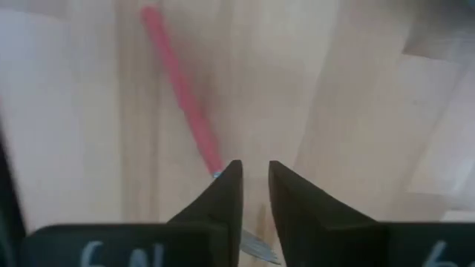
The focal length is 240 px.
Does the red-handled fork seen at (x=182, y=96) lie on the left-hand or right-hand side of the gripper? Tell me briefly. Left, judging by the image.
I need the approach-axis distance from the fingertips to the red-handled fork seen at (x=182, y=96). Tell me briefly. 1.7 in forward.
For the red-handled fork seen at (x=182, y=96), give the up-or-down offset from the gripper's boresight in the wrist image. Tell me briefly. Roughly 1.0 in up.
